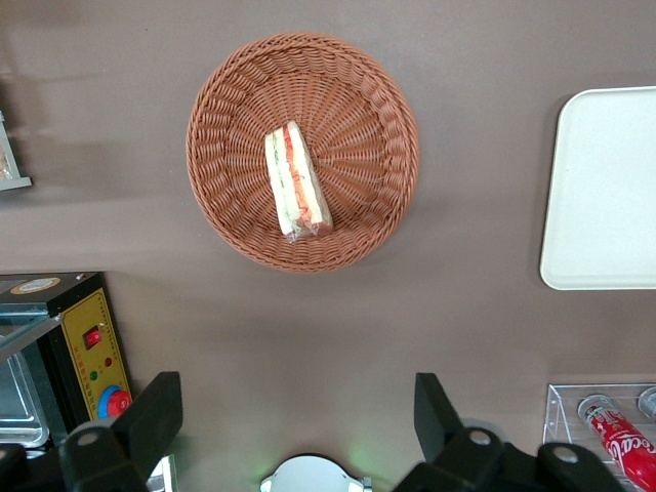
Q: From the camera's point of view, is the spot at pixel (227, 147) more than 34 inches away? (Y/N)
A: N
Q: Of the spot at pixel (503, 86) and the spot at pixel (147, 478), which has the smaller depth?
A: The nearer one is the spot at pixel (147, 478).
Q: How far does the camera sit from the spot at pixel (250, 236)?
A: 22 inches from the camera.
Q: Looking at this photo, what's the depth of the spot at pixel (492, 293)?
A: About 23 inches.
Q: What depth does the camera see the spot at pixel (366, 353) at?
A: It's about 25 inches away.
